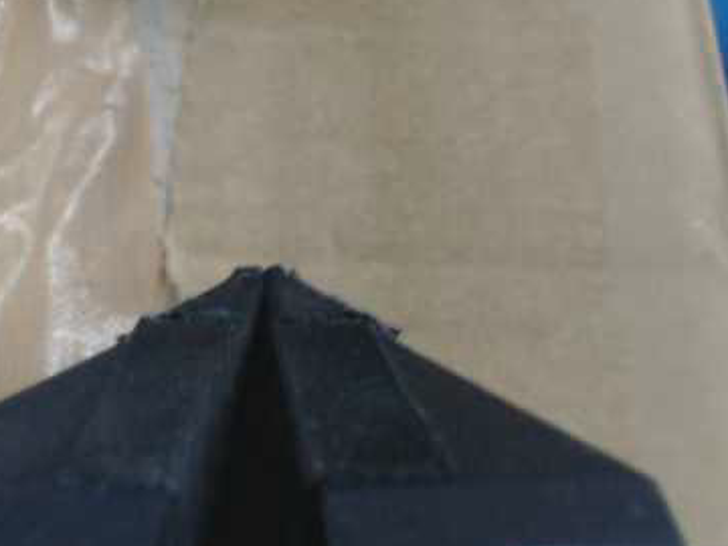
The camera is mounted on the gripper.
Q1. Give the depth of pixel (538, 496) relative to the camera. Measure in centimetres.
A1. 7.5 cm

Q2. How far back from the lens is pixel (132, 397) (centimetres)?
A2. 9.6 cm

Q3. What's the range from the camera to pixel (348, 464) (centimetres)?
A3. 8.0 cm

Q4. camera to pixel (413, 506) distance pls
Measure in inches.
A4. 2.9 in

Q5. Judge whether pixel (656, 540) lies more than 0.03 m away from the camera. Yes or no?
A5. yes

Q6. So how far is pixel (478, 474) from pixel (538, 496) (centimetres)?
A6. 0.4 cm

